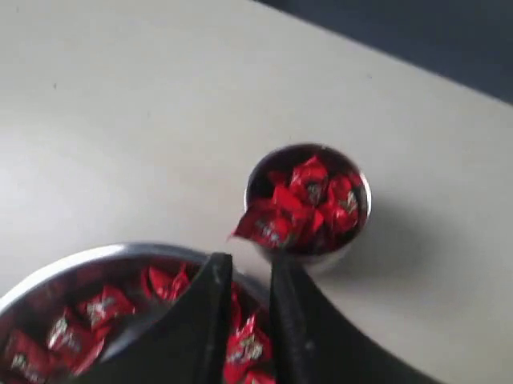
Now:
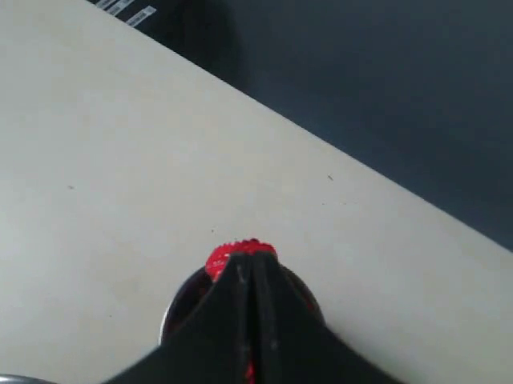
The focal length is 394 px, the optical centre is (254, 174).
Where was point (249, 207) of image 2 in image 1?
[301, 104]
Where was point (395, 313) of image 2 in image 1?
[439, 177]
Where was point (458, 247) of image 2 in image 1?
[500, 115]
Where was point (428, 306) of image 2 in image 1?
[470, 169]
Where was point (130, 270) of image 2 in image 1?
[210, 166]
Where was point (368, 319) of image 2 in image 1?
[414, 185]
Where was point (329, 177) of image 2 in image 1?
[374, 66]
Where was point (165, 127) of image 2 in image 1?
[217, 41]
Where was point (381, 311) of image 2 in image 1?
[426, 177]
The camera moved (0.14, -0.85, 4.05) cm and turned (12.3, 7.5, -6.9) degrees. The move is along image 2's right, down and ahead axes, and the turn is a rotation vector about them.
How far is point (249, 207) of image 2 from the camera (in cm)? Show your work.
In image 1: (301, 104)
Lens distortion: small
Without the rotation = (301, 104) rotated by (-12.3, -7.5, 6.9) degrees = (252, 192)
Disparity in y = 192 - 207 = -15 px
Pixels from centre = 192 - 174 = 18 px
Depth = (focal length * move down - pixels from centre * move ahead) / disparity = (394 * (-0.85) - 18 * 4.05) / (-15) = (-334.9 - 72.9) / (-15) = -407.8 / (-15) = 27.2 cm
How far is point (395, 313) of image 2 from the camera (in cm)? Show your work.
In image 1: (439, 177)
Lens distortion: small
Without the rotation = (439, 177) rotated by (-12.3, -7.5, 6.9) degrees = (377, 280)
Disparity in y = 280 - 313 = -33 px
Pixels from centre = 280 - 174 = 106 px
Depth = (focal length * move down - pixels from centre * move ahead) / disparity = (394 * (-0.85) - 106 * 4.05) / (-33) = (-334.9 - 429.3) / (-33) = -764.2 / (-33) = 23.2 cm
